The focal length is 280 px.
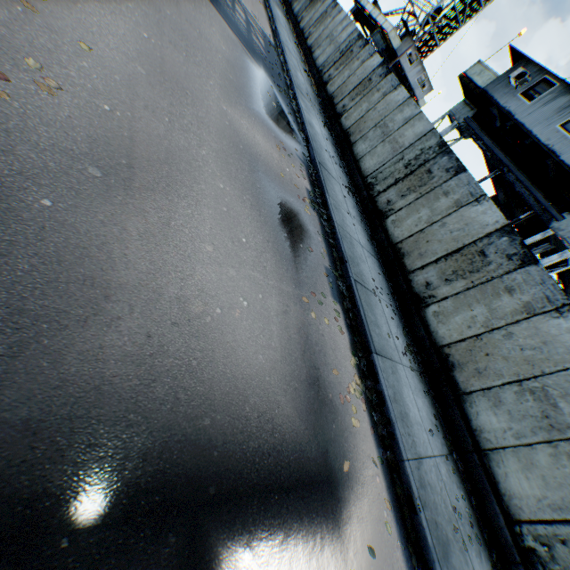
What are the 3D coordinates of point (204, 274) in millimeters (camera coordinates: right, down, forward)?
(-967, -123, 3418)

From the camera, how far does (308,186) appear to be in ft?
26.5

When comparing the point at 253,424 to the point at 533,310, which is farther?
the point at 533,310

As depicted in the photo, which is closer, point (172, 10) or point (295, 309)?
point (295, 309)

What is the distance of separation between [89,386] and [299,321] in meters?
2.98

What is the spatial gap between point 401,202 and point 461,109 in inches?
402

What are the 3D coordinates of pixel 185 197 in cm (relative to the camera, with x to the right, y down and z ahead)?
(-133, -117, 381)

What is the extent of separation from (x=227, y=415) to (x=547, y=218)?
15.7 meters

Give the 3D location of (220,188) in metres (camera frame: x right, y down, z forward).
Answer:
(-1.03, -1.54, 4.55)

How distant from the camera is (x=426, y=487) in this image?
478 centimetres

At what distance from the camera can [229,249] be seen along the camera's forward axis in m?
4.00

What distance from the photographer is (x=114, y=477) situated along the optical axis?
6.31 ft

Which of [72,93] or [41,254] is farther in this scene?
[72,93]

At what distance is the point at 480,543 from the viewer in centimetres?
532

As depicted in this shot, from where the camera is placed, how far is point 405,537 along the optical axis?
4062mm

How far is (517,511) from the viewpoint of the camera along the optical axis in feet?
18.6

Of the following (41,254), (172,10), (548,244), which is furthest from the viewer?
(548,244)

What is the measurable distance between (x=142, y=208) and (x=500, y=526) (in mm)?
8585

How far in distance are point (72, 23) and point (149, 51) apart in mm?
1354

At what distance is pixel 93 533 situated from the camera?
173 cm

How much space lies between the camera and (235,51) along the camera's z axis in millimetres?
8711

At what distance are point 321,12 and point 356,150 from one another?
1569 centimetres

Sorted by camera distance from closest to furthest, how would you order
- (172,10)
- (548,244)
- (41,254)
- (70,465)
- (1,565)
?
1. (1,565)
2. (70,465)
3. (41,254)
4. (172,10)
5. (548,244)
